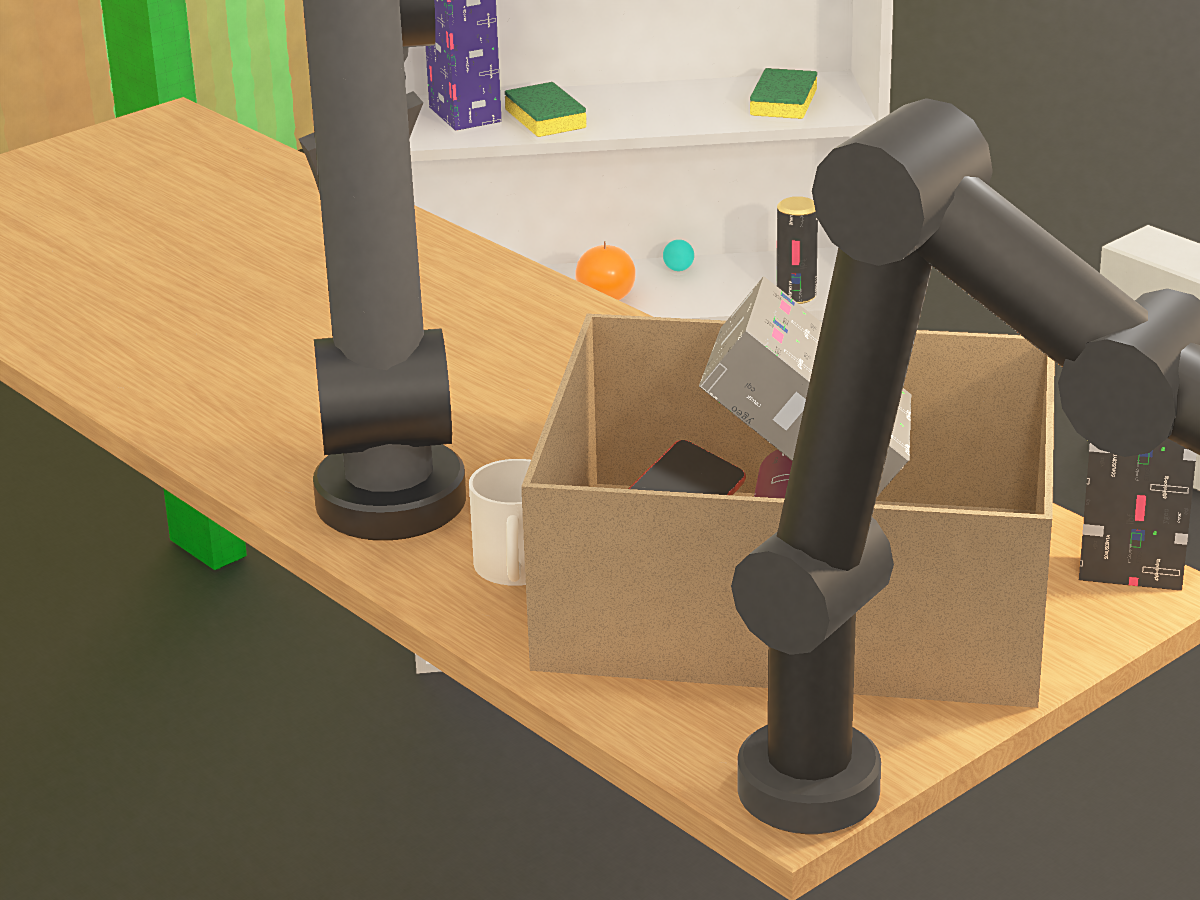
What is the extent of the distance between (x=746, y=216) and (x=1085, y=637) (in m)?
1.473

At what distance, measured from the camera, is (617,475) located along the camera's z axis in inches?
88.07

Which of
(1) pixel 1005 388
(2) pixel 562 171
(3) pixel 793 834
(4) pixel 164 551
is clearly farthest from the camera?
(4) pixel 164 551

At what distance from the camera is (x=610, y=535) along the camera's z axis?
192.0 centimetres

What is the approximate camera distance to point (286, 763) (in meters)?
3.309

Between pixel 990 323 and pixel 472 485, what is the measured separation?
2.435m

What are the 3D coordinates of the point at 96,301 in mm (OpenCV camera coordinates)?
(-524, -155, 2606)

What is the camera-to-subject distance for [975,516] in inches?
73.21

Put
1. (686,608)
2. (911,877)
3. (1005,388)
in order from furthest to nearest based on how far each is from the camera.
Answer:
(911,877), (1005,388), (686,608)

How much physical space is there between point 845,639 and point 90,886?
161.6cm

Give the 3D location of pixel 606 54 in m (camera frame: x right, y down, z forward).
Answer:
(0.008, -0.517, 3.269)

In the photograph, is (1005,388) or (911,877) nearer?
(1005,388)

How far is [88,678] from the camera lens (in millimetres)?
3494

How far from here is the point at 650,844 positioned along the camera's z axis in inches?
123.69

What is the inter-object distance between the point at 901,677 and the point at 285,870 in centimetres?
137.5

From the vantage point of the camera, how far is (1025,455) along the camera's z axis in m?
2.160

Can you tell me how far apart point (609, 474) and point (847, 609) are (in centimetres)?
54.7

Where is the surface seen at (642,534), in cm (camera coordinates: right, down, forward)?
(3.3, 6.5, 191.5)

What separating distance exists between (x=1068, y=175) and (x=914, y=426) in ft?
9.518

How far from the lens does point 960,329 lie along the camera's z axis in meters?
4.367

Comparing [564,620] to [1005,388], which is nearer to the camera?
[564,620]

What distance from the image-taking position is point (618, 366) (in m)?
2.183
